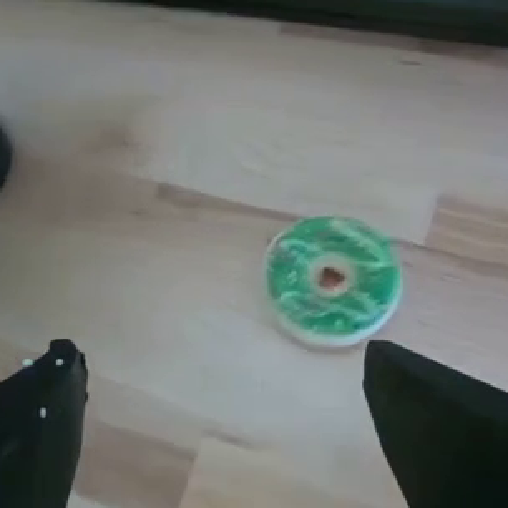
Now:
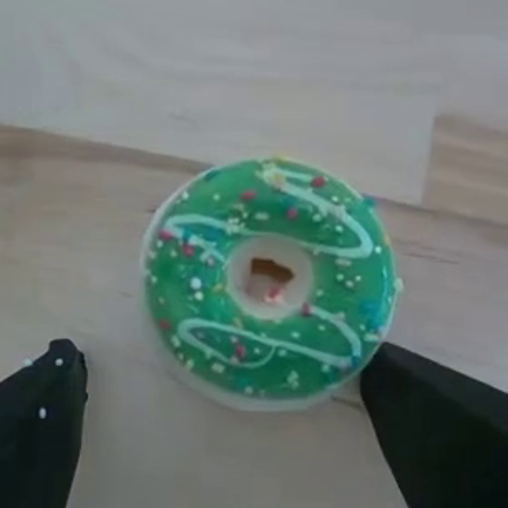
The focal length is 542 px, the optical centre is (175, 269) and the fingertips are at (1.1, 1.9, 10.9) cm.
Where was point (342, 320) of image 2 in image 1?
[367, 297]
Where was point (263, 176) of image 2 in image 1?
[332, 224]
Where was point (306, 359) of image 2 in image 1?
[346, 314]
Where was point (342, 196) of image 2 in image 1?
[373, 236]
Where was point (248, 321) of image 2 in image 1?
[318, 295]
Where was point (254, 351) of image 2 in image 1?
[320, 308]
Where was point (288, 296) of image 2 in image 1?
[341, 287]
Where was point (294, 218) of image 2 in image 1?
[346, 245]
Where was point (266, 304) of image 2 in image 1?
[329, 289]
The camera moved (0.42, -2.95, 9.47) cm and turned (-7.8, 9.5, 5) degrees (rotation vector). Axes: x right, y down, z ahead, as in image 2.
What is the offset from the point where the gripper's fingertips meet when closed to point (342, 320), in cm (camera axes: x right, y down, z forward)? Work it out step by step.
Match in image 1: (367, 297)
Lens distortion: small
With the camera's turn undone = (367, 297) rotated by (7.8, -9.5, -5) degrees = (270, 211)
Disparity in y = 211 - 320 = -109 px
Pixels from centre = 211 - 269 = -58 px
Depth = (focal length * move down - pixels from centre * move ahead) / disparity = (542 * (-2.95) - (-58) * 9.47) / (-109) = (-1598.9 - (-549.26)) / (-109) = -1049.64 / (-109) = 9.6 cm
Right of the camera = (x - centre x) * depth / focal length = (342 - 175) * 9.6 / 542 = 3.0 cm
Down from the camera = (y - centre y) * depth / focal length = (320 - 269) * 9.6 / 542 = 0.9 cm
Offset = (right, down, depth) - fingertips = (3.0, 0.9, 9.6) - (1.1, 1.9, 10.9) = (1.9, -1.0, -1.3) cm
Is that point where the fingertips would close? maybe
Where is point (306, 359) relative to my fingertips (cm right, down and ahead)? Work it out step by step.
Match in image 1: (346, 314)
Lens distortion: small
With the camera's turn undone = (346, 314) rotated by (7.8, -9.5, -5) degrees = (251, 229)
Disparity in y = 229 - 359 = -130 px
Pixels from centre = 229 - 269 = -40 px
Depth = (focal length * move down - pixels from centre * move ahead) / disparity = (542 * (-2.95) - (-40) * 9.47) / (-130) = (-1598.9 - (-378.8)) / (-130) = -1220.1 / (-130) = 9.4 cm
Right of the camera = (x - centre x) * depth / focal length = (306 - 175) * 9.4 / 542 = 2.3 cm
Down from the camera = (y - centre y) * depth / focal length = (359 - 269) * 9.4 / 542 = 1.6 cm
Offset = (right, down, depth) - fingertips = (2.3, 1.6, 9.4) - (1.1, 1.9, 10.9) = (1.2, -0.3, -1.5) cm
Is that point where the fingertips would close? yes
